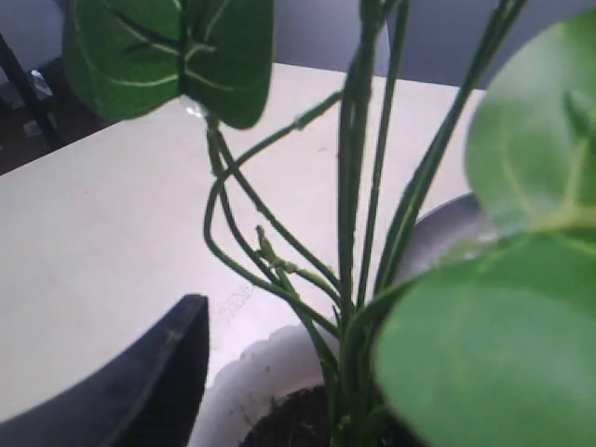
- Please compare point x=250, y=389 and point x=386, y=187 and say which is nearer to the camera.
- Of point x=250, y=389 and point x=386, y=187, the one in front from the camera's view is point x=250, y=389.
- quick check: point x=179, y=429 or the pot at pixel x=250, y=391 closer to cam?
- Looking at point x=179, y=429 and the pot at pixel x=250, y=391, what sits nearer the lens is point x=179, y=429.
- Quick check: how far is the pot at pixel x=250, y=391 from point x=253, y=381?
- The distance from the pot at pixel x=250, y=391 to point x=253, y=381 is 4 mm.
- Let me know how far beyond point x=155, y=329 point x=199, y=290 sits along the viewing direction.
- Along the optical axis, point x=199, y=290 is offset behind point x=155, y=329 by 266 mm.
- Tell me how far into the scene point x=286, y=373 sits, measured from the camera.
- The scene depth at point x=286, y=373 is 199 mm.
